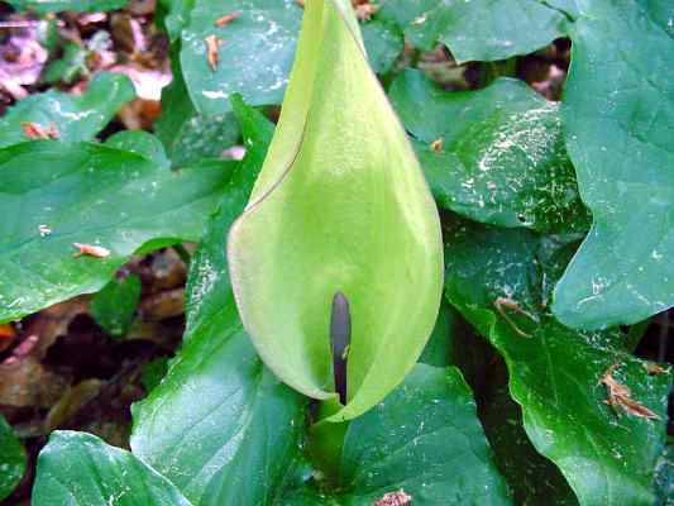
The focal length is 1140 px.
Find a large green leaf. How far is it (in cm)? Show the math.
Position in the image: (493, 153)
Edges: (395, 82), (587, 222)
Size in pixels = √((587 − 395)² + (222 − 82)²) = 238 px
Real size ≈ 9.1 cm
Distance = focal length × real size ÷ size in pixels = 1140 × 9.1 ÷ 238 = 43.6 cm
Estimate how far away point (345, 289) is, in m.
0.363
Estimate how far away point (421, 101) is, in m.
0.485
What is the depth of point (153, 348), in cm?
59.5
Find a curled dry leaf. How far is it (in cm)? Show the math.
Position in the image: (624, 396)
Edges: (602, 376), (658, 419)
Size in pixels = √((658 − 602)² + (419 − 376)²) = 71 px
Real size ≈ 2.5 cm
Distance = focal length × real size ÷ size in pixels = 1140 × 2.5 ÷ 71 = 40.1 cm
